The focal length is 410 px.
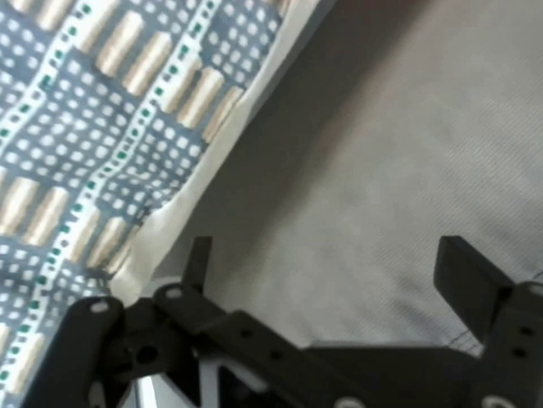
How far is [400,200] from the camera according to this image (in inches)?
10.67

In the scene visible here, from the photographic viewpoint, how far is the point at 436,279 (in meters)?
0.165

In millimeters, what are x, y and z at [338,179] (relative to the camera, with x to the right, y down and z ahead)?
(48, -18, 301)

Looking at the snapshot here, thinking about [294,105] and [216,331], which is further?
[294,105]

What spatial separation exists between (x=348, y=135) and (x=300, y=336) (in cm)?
14.8

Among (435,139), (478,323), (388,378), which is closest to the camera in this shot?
(388,378)

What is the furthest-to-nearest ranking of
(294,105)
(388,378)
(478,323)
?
(294,105) → (478,323) → (388,378)

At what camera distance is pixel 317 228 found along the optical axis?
30.5 cm

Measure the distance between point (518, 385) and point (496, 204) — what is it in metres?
0.185

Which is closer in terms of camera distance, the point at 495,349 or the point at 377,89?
the point at 495,349

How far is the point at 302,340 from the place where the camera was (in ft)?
0.967

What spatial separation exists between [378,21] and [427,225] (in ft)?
0.471

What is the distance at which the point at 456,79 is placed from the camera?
260 mm

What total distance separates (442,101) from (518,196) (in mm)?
72

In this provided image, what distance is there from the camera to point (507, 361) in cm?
8.5

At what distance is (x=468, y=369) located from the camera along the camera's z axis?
0.091 meters

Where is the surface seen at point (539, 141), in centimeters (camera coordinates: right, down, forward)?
(14.2, -3.3, 23.0)

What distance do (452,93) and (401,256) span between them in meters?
0.104

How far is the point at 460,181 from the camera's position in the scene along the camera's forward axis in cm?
25.2

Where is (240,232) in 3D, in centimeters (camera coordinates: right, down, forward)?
(-2.7, 2.4, 35.1)

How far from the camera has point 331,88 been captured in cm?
31.0

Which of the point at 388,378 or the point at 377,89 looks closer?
the point at 388,378
